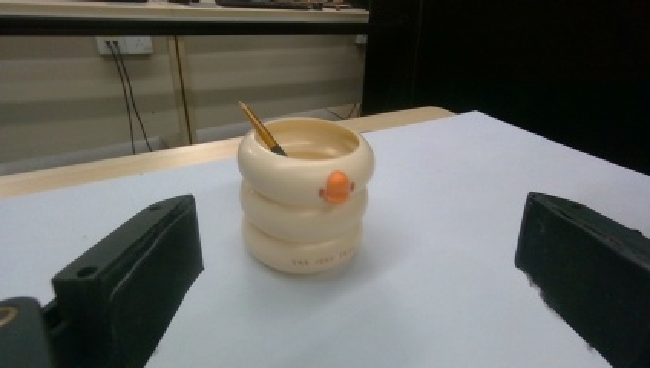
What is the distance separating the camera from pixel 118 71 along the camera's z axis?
1.198 metres

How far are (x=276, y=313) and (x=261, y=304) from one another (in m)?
0.014

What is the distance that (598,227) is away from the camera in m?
0.063

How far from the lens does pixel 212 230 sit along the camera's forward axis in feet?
0.980

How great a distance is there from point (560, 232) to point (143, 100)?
1484 millimetres

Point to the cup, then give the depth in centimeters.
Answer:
[305, 195], 21.7 centimeters

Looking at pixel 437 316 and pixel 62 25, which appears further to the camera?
pixel 62 25

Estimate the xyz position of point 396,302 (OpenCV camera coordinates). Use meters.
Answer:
(0.053, 0.088, 0.247)

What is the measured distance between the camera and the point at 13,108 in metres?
1.064

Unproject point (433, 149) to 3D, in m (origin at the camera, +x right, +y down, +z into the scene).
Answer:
(0.158, -0.051, 0.489)

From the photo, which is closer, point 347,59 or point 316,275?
point 316,275

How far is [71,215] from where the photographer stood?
30.0 centimetres

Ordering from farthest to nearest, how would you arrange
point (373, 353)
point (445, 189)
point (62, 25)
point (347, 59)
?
point (347, 59) → point (62, 25) → point (445, 189) → point (373, 353)

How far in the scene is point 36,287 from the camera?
0.233 metres

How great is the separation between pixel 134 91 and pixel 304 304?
4.337 ft

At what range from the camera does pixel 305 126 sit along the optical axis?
28.5 centimetres

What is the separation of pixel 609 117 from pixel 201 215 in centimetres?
105.8

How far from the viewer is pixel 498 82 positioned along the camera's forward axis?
1.146 m
